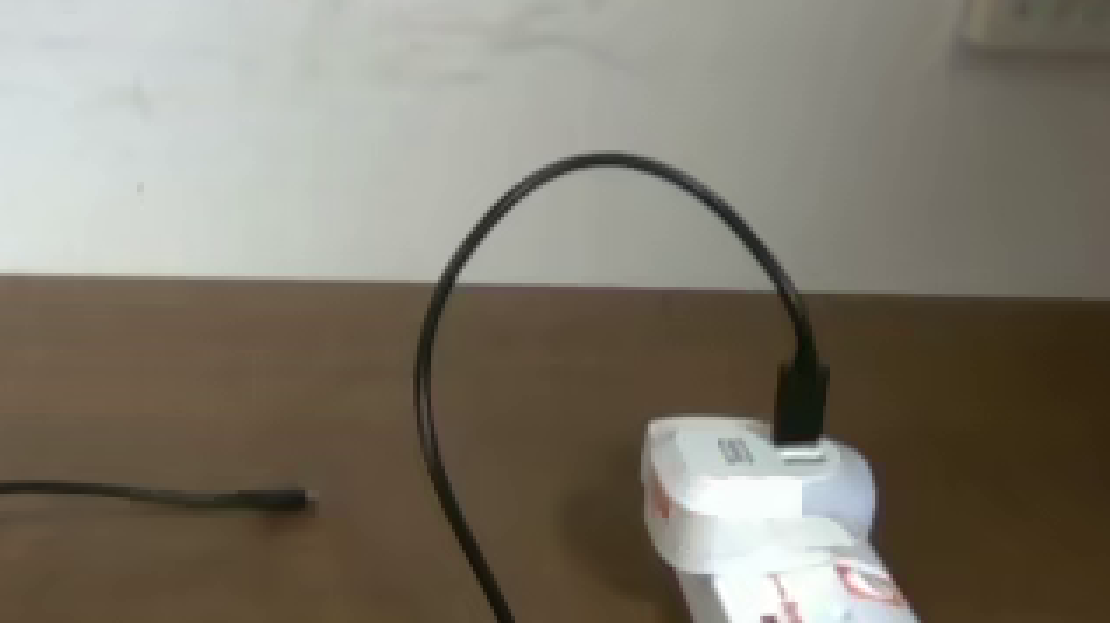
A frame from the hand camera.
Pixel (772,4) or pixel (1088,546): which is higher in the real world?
pixel (772,4)
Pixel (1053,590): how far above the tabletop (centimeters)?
0.0 cm
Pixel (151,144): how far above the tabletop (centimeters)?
7.6 cm
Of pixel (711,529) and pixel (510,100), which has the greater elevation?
pixel (510,100)
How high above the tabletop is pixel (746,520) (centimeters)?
4.7 cm
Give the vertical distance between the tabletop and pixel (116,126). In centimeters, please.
8.5 cm
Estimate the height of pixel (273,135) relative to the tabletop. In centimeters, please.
8.3 cm
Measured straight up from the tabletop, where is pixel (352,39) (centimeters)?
13.3 cm
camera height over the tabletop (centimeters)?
25.0 cm
